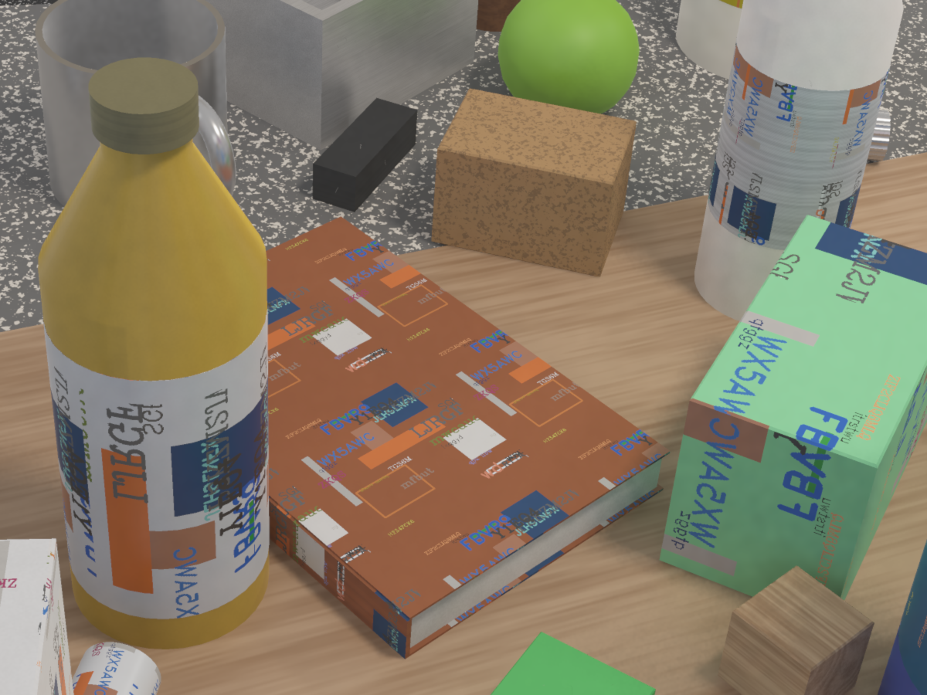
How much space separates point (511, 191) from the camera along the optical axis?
756 mm

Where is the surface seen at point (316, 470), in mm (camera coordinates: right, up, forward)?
(-52, -44, 640)

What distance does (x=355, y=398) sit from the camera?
0.672 meters

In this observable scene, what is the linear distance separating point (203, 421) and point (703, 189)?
36.0 cm

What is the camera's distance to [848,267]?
2.156 ft

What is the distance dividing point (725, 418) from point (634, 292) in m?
0.180

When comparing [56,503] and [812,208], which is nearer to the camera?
[56,503]

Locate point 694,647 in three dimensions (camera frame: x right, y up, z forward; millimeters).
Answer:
(78, -102, 613)

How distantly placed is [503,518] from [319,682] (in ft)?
0.285

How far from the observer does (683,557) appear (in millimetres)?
637

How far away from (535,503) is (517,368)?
7.4cm

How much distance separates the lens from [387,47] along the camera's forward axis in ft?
2.761

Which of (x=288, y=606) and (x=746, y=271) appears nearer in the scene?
(x=288, y=606)

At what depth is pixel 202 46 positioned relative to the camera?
0.797 meters

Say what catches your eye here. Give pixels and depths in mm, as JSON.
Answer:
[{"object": "cube", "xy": [795, 640], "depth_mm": 575}, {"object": "block", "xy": [364, 154], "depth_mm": 801}]

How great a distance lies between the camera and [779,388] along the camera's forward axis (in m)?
0.602

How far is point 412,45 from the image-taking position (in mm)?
857

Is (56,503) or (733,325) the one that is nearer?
(56,503)
